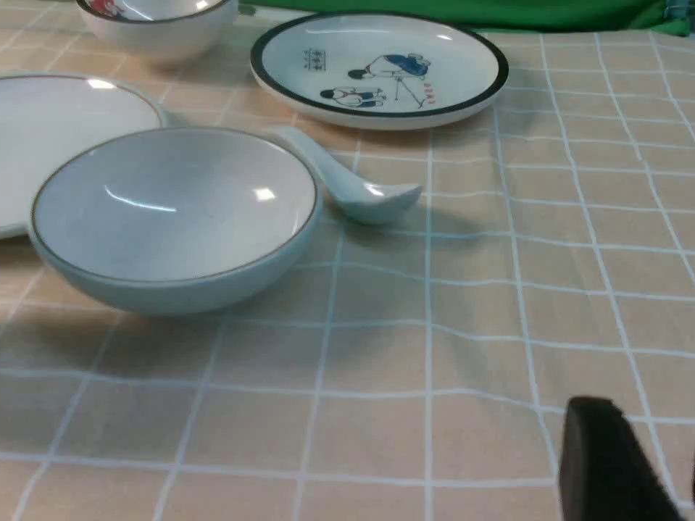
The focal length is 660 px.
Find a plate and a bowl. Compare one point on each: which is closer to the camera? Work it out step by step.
Plate: at (375, 70), depth ≈ 51.9 cm
Bowl: at (176, 214), depth ≈ 36.3 cm
Compare the depths: 36.3 < 51.9
Closer: bowl
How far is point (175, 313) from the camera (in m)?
0.284
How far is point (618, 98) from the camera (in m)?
0.521
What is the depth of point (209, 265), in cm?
34.0
